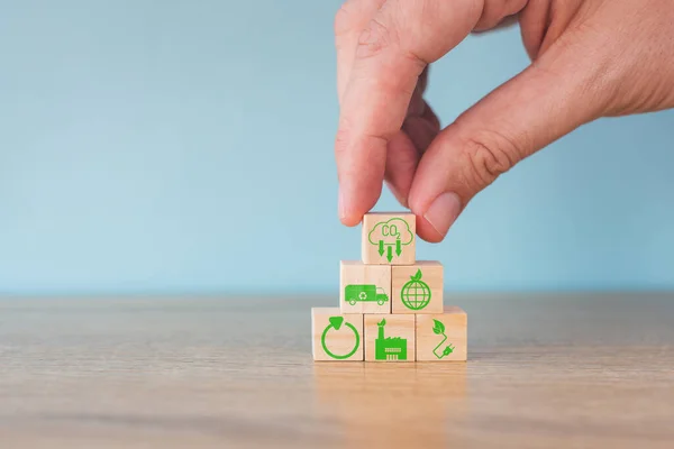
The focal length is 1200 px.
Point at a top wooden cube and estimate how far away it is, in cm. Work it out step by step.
Position in the image: (389, 238)
Endpoints: (362, 244), (416, 232)
Apparent size = √((416 − 362)² + (244 − 232)²) = 55 px
Actual size ≈ 1.6 cm
Distance = focal length × actual size / apparent size = 1200 × 1.6 / 55 = 34.9 cm
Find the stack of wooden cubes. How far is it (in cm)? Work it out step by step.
Position in the image: (390, 303)
Endpoints: (386, 213), (391, 360)
Apparent size = √((391 − 386)² + (360 − 213)²) = 147 px
Actual size ≈ 4.3 cm
Distance = focal length × actual size / apparent size = 1200 × 4.3 / 147 = 35.1 cm
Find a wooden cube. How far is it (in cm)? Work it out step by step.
Position in the image: (417, 287)
Endpoints: (391, 309), (442, 268)
Apparent size = √((442 − 391)² + (309 − 268)²) = 65 px
Actual size ≈ 1.9 cm
Distance = focal length × actual size / apparent size = 1200 × 1.9 / 65 = 35.1 cm
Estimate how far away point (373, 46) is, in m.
0.360
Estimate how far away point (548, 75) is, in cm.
36.5
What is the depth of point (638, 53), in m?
0.364
